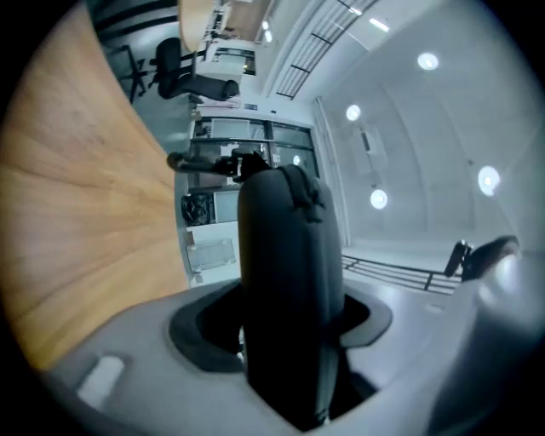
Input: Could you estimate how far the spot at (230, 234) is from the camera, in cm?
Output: Looks like 300.1 cm.
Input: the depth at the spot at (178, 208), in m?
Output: Roughly 2.278 m.
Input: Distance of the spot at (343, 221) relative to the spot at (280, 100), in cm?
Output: Roughly 468.2 cm.
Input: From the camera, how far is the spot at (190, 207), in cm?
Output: Close to 257.1 cm.
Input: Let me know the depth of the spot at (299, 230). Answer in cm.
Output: It's about 7.6 cm away.
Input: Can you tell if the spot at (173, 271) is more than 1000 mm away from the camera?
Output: No
